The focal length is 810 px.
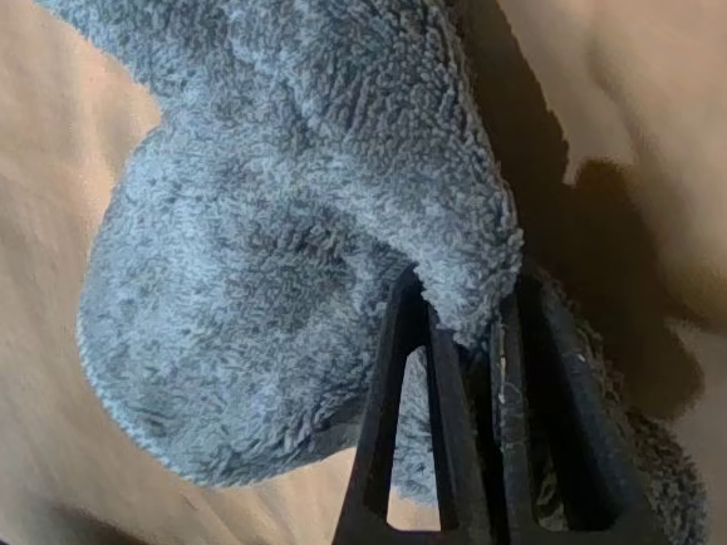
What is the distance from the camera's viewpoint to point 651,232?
12.7 centimetres

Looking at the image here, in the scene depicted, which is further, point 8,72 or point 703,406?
point 8,72

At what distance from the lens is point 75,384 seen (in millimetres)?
347

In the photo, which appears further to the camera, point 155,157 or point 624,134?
point 155,157

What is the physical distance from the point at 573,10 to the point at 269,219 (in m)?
0.057

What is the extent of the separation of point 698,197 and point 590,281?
0.027 meters

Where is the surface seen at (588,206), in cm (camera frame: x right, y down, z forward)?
(3.7, -1.1, 13.2)

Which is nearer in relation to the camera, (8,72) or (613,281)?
(613,281)

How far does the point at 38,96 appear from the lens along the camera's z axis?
0.757ft

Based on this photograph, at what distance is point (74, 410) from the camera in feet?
1.196

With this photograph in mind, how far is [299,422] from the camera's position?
0.145 m

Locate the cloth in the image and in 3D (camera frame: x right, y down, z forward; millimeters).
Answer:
(299, 227), at (-10, -7, 134)

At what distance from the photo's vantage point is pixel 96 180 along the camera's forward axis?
9.39 inches

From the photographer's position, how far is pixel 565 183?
0.132m

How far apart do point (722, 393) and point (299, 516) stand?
7.23 inches

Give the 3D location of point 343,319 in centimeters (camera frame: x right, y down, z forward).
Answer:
(-0.3, 0.8, 13.9)

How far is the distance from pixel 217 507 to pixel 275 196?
0.231 meters

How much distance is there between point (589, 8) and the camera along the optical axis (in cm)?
11.2
